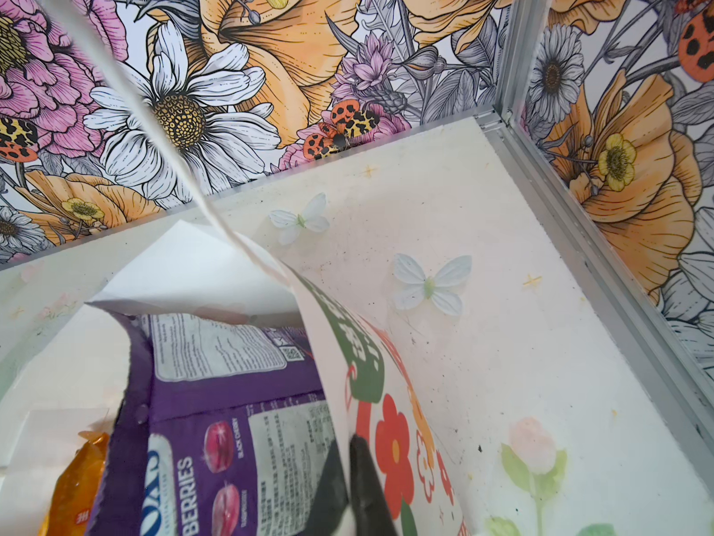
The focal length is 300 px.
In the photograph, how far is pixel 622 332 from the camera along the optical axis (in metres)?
0.346

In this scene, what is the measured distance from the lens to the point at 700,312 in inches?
13.05

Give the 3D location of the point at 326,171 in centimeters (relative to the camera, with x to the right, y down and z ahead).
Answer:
(-5.8, -16.8, 57.3)

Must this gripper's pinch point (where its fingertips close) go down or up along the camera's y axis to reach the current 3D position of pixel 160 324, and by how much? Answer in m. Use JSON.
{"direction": "up", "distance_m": 0.027}

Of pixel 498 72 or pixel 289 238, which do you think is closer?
pixel 289 238

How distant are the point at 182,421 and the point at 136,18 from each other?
0.519 m

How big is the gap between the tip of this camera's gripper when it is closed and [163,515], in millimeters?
76

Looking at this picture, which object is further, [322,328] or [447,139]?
[447,139]

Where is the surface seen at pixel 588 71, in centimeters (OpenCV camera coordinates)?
(30.0, -23.7, 40.8)

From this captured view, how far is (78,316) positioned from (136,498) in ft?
0.314

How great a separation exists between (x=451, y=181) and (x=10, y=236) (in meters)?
0.895

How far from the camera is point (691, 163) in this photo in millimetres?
312

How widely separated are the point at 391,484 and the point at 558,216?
0.462 m

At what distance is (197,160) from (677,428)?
0.755 meters

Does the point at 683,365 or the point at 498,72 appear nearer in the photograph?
the point at 683,365

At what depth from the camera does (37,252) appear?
65.5 centimetres

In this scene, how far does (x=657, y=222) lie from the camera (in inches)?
14.12

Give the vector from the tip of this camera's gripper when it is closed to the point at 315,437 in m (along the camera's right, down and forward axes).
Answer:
(-0.020, 0.029, 0.061)

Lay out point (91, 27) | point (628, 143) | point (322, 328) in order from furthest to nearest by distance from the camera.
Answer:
point (91, 27) > point (628, 143) > point (322, 328)

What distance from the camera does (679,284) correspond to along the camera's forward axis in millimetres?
347

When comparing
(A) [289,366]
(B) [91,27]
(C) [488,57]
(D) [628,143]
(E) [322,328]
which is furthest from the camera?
(C) [488,57]

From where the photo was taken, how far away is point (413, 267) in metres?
0.435

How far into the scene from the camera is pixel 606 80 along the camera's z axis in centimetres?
38.4

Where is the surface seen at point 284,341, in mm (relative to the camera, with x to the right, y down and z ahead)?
(-46, 44, 187)

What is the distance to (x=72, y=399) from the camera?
18.0cm

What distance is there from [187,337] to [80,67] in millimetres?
519

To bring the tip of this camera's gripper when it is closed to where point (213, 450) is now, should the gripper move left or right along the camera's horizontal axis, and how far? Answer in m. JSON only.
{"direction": "left", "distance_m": 0.059}
